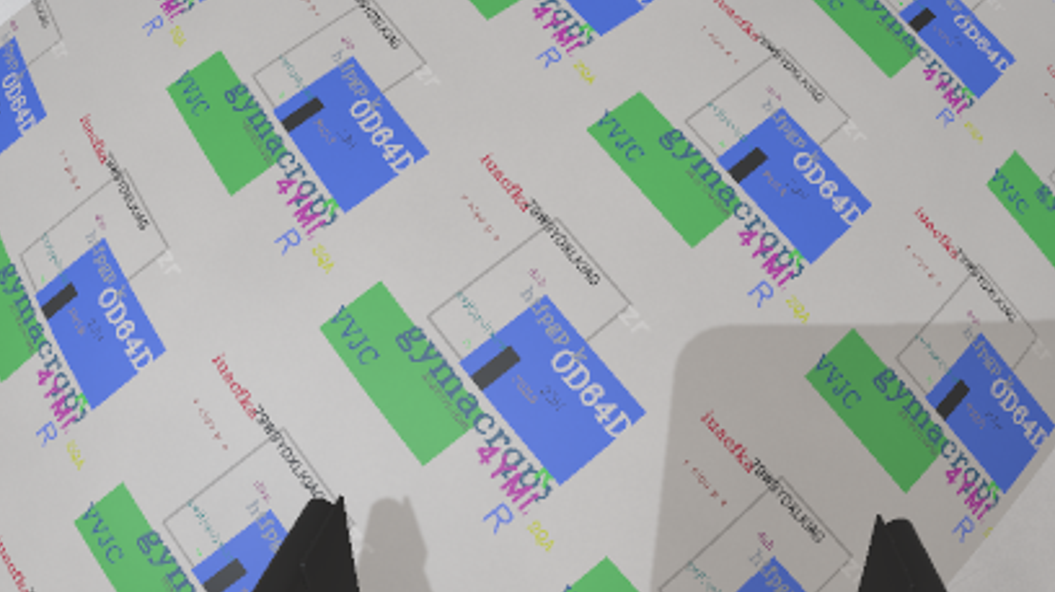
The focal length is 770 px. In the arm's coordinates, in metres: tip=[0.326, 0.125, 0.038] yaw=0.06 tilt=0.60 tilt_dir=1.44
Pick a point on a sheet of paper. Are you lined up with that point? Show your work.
Sheet of paper: at (484, 283)
Spot straight below the gripper: (594, 559)
Error right in the picture ≈ -0.019 m
Error up in the picture ≈ 0.044 m
Picture right, in the arm's axes = (cos(yaw), sin(yaw)) = (cos(0.06), sin(0.06)) = (0.998, 0.060)
Picture up, in the arm's axes = (-sin(yaw), cos(yaw)) = (-0.060, 0.998)
Move = error right × picture right + error up × picture up = -0.019 × (0.998, 0.060) + 0.044 × (-0.060, 0.998) = (-0.022, 0.043) m
New position = tip + move = (0.326, 0.125) + (-0.022, 0.043) = (0.304, 0.168) m
Distance to move = √((-0.022)² + 0.043²) = 0.048 m
Lined up (within 0.02 m)? 0.048 ≥ 0.02, so no
